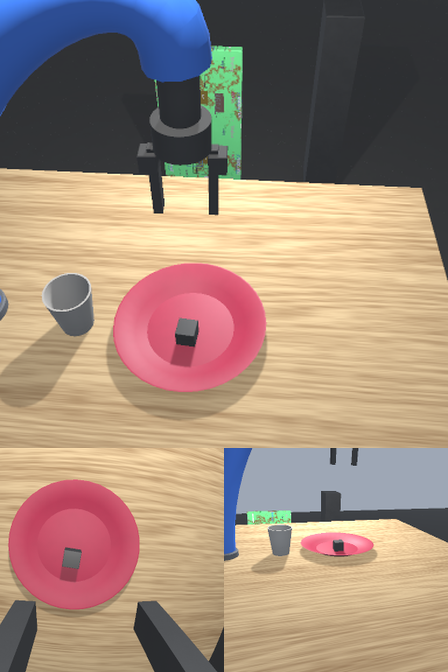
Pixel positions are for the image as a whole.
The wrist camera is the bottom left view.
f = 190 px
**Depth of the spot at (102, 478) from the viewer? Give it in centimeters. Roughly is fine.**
37

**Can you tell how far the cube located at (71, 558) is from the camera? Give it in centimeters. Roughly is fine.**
36

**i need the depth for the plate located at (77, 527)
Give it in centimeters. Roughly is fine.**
38

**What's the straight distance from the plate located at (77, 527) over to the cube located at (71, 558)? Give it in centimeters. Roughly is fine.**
7

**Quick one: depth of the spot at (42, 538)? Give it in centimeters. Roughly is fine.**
37

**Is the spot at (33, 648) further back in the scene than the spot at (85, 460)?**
yes

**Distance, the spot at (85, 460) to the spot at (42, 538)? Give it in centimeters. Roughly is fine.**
18

